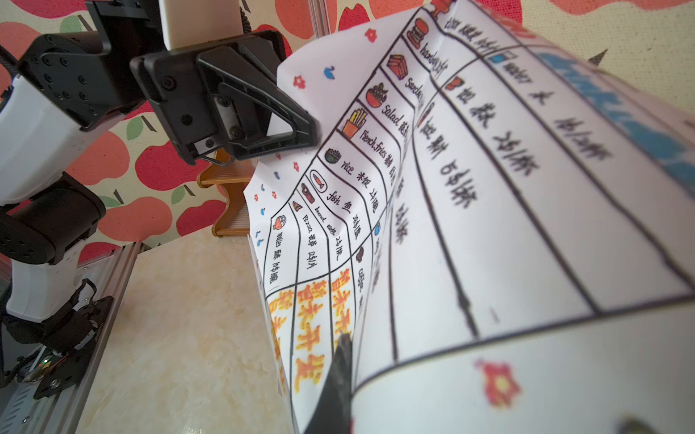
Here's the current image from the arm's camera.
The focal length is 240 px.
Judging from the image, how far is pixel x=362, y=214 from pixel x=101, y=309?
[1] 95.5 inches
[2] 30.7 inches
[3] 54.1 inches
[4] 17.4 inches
2
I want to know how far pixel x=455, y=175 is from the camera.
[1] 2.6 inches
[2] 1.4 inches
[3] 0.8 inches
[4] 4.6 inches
1
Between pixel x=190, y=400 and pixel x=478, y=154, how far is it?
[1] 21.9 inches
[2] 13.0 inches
1
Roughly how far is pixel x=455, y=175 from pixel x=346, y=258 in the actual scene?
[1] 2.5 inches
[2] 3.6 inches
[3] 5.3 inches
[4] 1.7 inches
2
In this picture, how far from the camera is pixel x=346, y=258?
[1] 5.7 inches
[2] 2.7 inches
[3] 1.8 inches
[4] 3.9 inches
1
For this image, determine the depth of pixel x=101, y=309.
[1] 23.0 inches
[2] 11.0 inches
1
